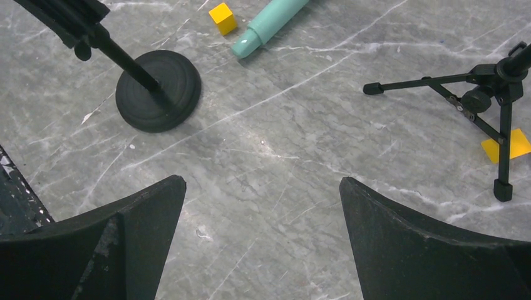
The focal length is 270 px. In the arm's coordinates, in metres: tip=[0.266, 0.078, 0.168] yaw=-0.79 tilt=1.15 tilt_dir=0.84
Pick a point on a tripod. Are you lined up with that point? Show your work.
Tripod: pixel (498, 77)
Going straight down, the gripper lands at: (287, 204)
Offset right in the image: about 0.186 m
Offset up in the image: about 0.095 m
Image right, in the arm's axes = (cos(yaw), sin(yaw)) = (cos(-0.79), sin(-0.79)) = (0.704, -0.710)
Image up, in the arm's axes = (-sin(yaw), cos(yaw)) = (0.710, 0.704)
Move = offset right * image right + offset up * image up = 0.186 * (0.704, -0.710) + 0.095 * (0.710, 0.704) = (0.198, -0.065) m
Target = tip + move = (0.266, 0.078) + (0.198, -0.065) = (0.464, 0.013) m
Distance to move = sqrt(0.198^2 + (-0.065)^2) = 0.208 m
Lined up (within 0.02 m)? 0.208 >= 0.02, so no
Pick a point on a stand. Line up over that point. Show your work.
Stand: pixel (159, 82)
Going straight down, the gripper lands at: (287, 204)
Offset right in the image: about -0.160 m
Offset up in the image: about 0.153 m
Image right, in the arm's axes = (cos(yaw), sin(yaw)) = (cos(-0.79), sin(-0.79)) = (0.704, -0.710)
Image up, in the arm's axes = (-sin(yaw), cos(yaw)) = (0.710, 0.704)
Move = offset right * image right + offset up * image up = -0.160 * (0.704, -0.710) + 0.153 * (0.710, 0.704) = (-0.004, 0.221) m
Target = tip + move = (0.266, 0.078) + (-0.004, 0.221) = (0.262, 0.299) m
Distance to move = sqrt((-0.004)^2 + 0.221^2) = 0.221 m
Lined up to begin with (within 0.02 m)? 0.221 >= 0.02, so no
